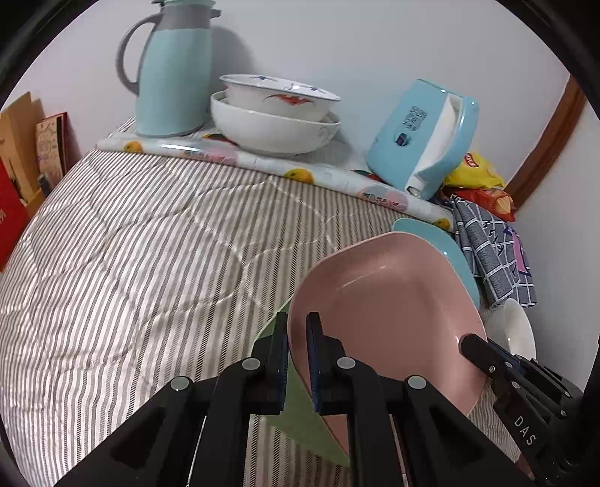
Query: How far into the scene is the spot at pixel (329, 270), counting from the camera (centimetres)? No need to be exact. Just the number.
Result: 13
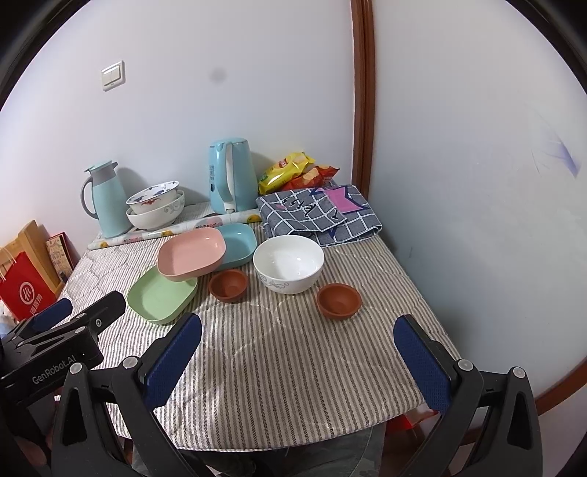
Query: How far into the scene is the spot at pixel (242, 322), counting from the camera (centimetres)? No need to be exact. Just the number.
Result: 35
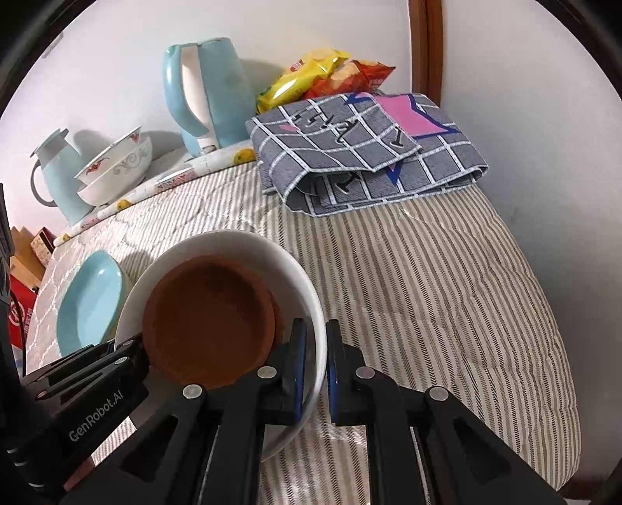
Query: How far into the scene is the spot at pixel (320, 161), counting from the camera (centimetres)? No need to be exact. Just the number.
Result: 21
